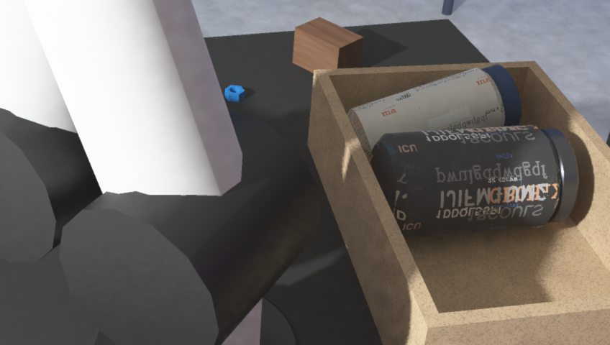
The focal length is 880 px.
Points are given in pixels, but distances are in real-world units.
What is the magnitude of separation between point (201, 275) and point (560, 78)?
1935 mm

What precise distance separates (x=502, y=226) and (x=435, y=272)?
0.208ft

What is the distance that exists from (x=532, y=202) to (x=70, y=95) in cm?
36.7

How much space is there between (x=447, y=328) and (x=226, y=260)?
151 millimetres

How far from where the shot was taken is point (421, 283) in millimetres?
531

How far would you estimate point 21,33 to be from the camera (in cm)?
43.0

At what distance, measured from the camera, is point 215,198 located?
0.436 metres

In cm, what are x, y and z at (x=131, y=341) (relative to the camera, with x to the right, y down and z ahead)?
(-9.1, 8.9, 46.3)

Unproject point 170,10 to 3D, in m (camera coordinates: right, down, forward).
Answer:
(-0.062, -0.075, 0.407)

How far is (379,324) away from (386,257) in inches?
2.13

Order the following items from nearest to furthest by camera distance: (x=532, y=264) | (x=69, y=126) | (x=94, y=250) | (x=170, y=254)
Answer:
1. (x=170, y=254)
2. (x=94, y=250)
3. (x=69, y=126)
4. (x=532, y=264)

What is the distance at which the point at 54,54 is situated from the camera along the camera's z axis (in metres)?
0.409

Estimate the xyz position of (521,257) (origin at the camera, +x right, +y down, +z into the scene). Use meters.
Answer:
(0.164, 0.065, 0.670)

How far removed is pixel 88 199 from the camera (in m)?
0.489

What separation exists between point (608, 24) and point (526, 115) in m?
1.863

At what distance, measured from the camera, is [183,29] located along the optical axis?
414 mm

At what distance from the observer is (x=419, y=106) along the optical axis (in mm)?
708

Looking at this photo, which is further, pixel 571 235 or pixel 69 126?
pixel 571 235

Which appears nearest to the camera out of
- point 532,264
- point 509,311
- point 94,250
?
point 94,250

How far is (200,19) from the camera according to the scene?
2326 mm

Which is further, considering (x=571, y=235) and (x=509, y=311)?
(x=571, y=235)

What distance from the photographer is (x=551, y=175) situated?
2.126 ft
